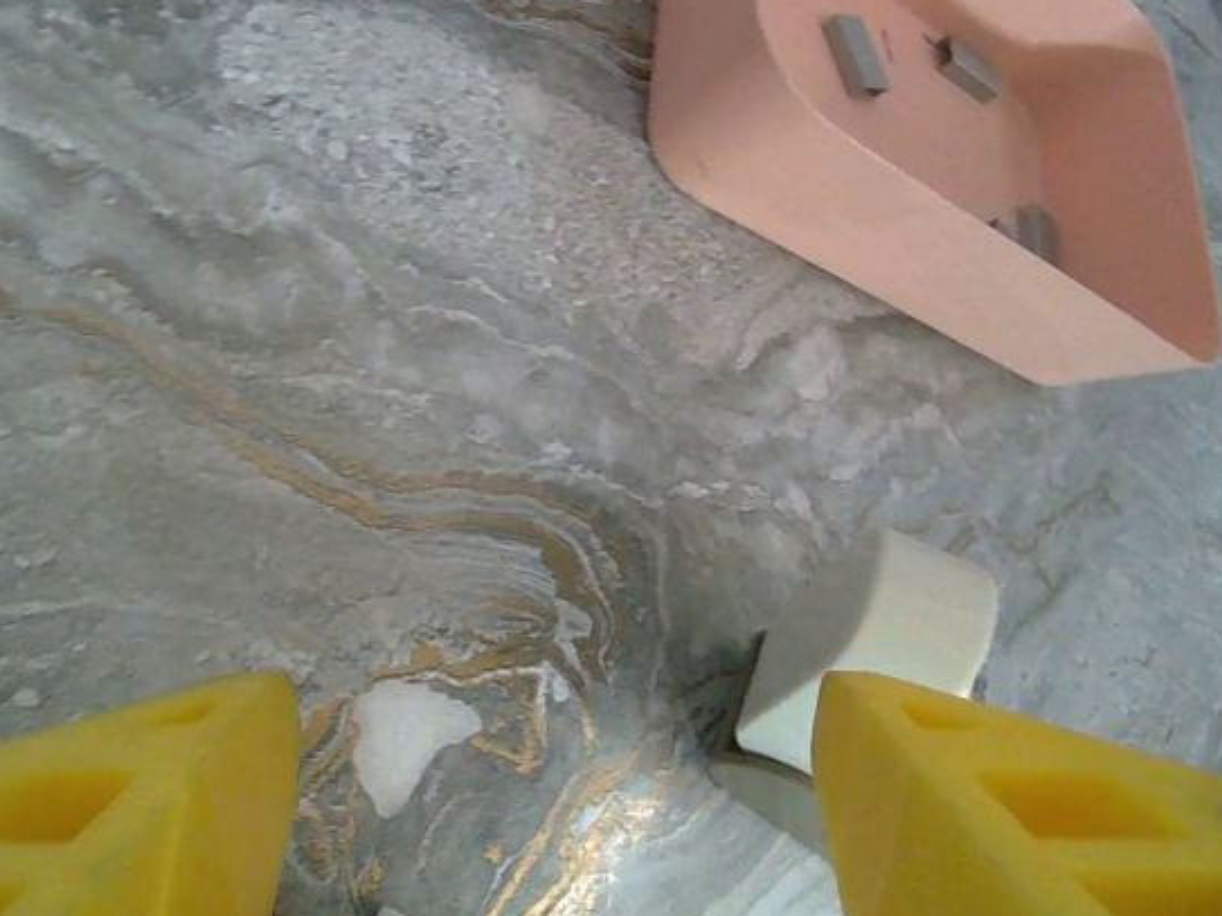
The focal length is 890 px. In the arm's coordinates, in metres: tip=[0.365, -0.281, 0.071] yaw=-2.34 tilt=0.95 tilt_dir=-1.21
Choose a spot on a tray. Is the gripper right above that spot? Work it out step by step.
Tray: pixel (804, 187)
Spot straight below the gripper: (375, 728)
Gap right in the picture ~ 0.078 m
Gap up in the picture ~ 0.109 m
Picture right, in the arm's axes = (cos(yaw), sin(yaw)) = (cos(-2.34), sin(-2.34)) = (-0.696, -0.718)
Picture up, in the arm's axes = (-sin(yaw), cos(yaw)) = (0.718, -0.696)
Move = gap right * picture right + gap up * picture up = 0.078 * (-0.696, -0.718) + 0.109 * (0.718, -0.696) = (0.024, -0.132) m
Goal = tip + move = (0.365, -0.281) + (0.024, -0.132) = (0.389, -0.413) m
Distance to move = sqrt(0.024**2 + (-0.132)**2) = 0.134 m
Lined up (within 0.02 m)? 0.134 >= 0.02, so no
